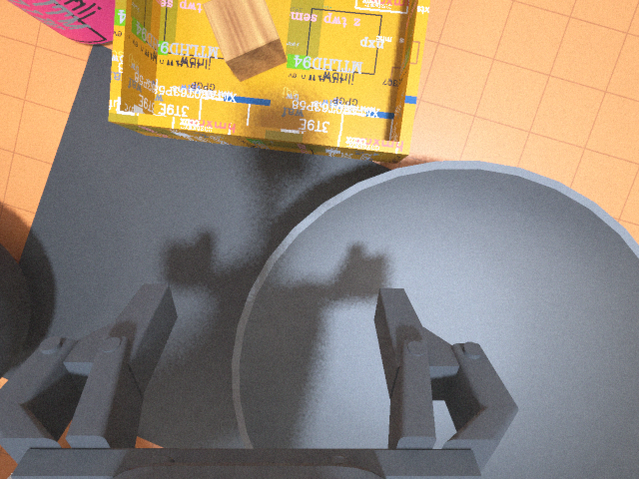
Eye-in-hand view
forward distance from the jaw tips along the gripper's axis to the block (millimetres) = 98
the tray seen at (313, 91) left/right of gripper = right
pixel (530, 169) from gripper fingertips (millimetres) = 158
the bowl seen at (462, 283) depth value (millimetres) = 193
